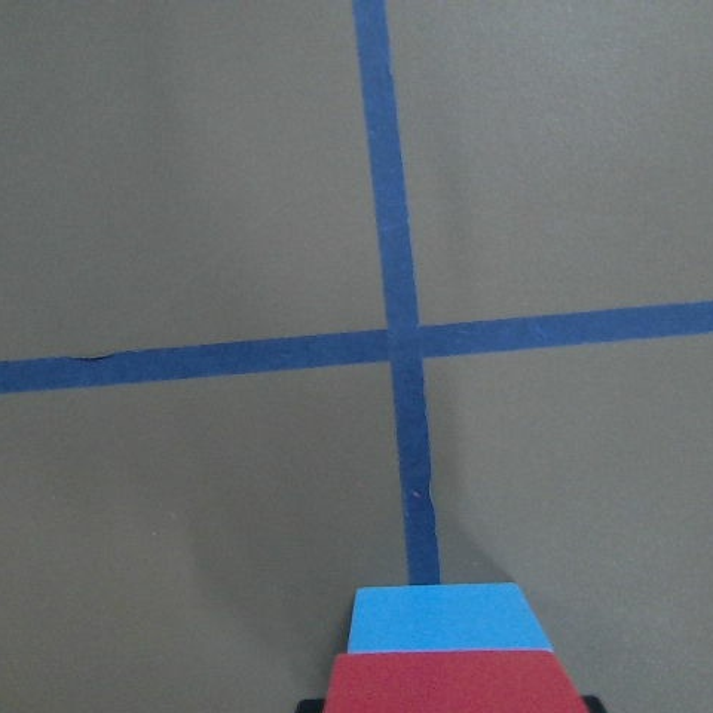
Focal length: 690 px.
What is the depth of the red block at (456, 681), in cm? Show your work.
Actual span ≈ 5.1 cm
Opposite edges: (331, 681), (569, 681)
Apparent span = 569 - 331 = 238 px
Depth = focal length * actual span / apparent span = 690 * 5.1 / 238 = 14.8 cm
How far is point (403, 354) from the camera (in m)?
0.215
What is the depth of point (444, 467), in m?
0.215
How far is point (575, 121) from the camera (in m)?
0.214
